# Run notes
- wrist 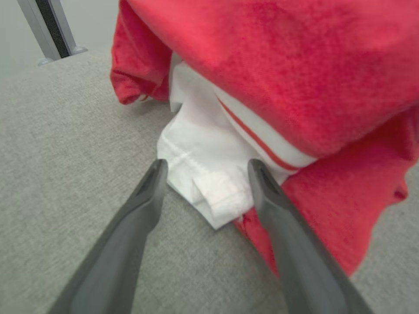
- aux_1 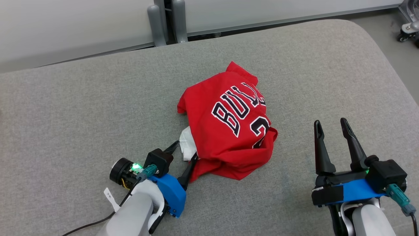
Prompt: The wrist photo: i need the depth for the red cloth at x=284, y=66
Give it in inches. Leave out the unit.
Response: 3

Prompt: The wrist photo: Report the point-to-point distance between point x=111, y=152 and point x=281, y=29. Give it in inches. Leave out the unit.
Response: 5

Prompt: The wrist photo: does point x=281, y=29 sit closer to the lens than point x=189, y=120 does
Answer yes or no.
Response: Yes.

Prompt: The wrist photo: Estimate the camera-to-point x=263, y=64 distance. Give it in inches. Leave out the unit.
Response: 3

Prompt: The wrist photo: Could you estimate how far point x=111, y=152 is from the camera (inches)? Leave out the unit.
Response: 5

